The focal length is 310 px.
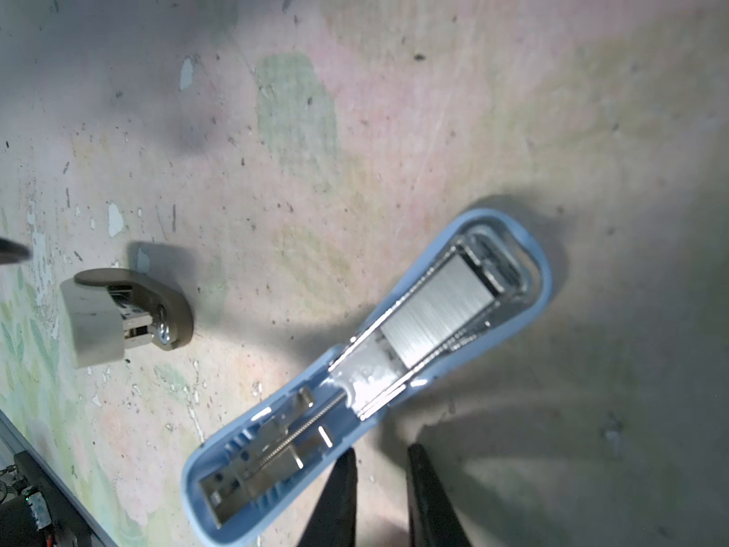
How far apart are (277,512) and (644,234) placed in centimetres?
9.8

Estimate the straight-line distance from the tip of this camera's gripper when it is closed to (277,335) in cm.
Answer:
5.7

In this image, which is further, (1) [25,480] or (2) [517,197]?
(1) [25,480]

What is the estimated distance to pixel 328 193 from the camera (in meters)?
0.102

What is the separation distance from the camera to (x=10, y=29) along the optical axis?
23.6 centimetres

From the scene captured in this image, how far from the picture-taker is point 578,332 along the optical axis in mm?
68

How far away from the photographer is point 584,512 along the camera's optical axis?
0.070 metres

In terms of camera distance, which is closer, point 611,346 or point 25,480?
point 611,346

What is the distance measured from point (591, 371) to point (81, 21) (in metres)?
0.275

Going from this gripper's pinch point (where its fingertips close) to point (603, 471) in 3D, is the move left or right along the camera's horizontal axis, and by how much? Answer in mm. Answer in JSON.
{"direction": "right", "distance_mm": 52}

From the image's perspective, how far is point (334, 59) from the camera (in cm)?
9.6

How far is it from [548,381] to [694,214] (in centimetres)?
4.2

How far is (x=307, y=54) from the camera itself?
0.101m

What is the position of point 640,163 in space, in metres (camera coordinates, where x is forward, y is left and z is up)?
(0.060, -0.055, 0.020)

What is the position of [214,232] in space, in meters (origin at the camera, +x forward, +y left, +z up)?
(0.137, 0.064, 0.016)

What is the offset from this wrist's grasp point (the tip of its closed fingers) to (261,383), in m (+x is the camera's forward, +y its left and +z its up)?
(0.039, 0.046, 0.010)

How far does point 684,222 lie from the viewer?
0.057 m

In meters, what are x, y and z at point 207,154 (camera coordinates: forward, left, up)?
(0.134, 0.065, 0.046)

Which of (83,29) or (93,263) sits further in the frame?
(93,263)

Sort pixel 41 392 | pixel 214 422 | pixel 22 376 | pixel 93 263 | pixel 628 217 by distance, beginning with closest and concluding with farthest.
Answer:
1. pixel 628 217
2. pixel 214 422
3. pixel 93 263
4. pixel 41 392
5. pixel 22 376

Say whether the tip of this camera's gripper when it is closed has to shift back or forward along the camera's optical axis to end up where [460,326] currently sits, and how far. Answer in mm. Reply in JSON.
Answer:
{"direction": "back", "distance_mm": 21}

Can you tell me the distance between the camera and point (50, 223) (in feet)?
0.804

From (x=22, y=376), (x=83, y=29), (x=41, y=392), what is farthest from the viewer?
(x=22, y=376)

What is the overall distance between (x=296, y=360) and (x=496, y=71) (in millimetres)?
105

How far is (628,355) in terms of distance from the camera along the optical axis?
6.3 cm

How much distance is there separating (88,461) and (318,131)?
0.342 meters

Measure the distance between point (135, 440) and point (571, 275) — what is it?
0.876 feet
